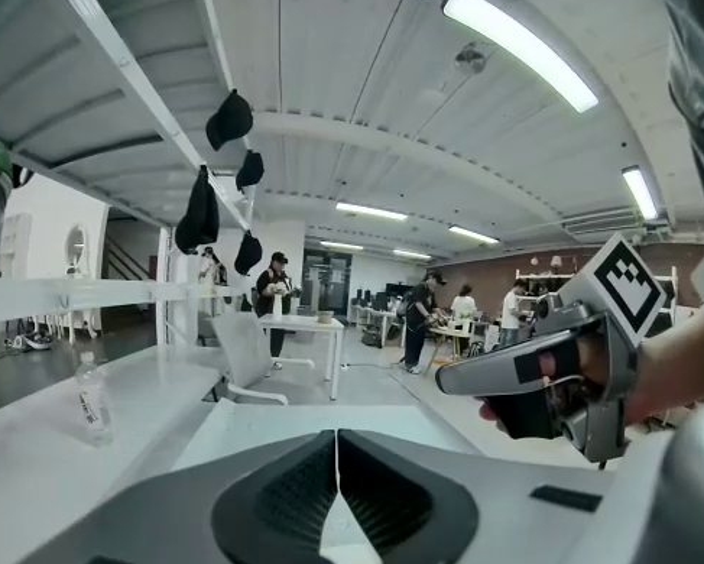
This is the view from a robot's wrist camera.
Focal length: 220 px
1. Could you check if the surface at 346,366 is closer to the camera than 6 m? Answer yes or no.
yes
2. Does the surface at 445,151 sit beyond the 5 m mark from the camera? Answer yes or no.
no
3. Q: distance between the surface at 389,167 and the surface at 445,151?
around 0.79 m
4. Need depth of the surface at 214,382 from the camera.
around 0.81 m
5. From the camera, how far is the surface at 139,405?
around 0.44 m
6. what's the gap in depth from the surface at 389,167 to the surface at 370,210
around 0.59 m
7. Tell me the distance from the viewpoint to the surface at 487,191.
around 3.09 m
